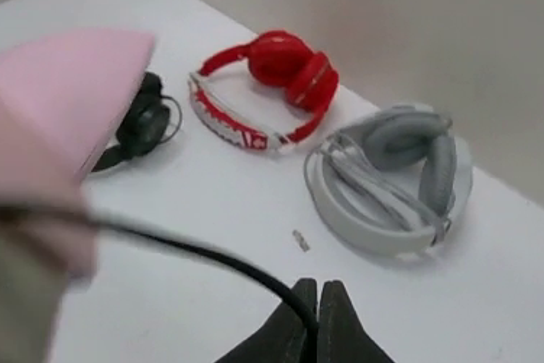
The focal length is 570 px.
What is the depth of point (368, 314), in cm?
62.3
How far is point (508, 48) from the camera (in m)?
0.734
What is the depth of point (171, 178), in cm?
66.6
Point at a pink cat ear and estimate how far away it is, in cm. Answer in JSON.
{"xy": [73, 83], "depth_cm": 13.0}
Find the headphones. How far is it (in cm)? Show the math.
Position in the image: (281, 61)
Opposite edges: (202, 121), (331, 66)
Size in pixels = sqrt((331 - 202)^2 + (121 - 66)^2) = 140 px
Real size: about 19.0 cm
Depth = focal length * real size / size in pixels = 570 * 19.0 / 140 = 77.4 cm
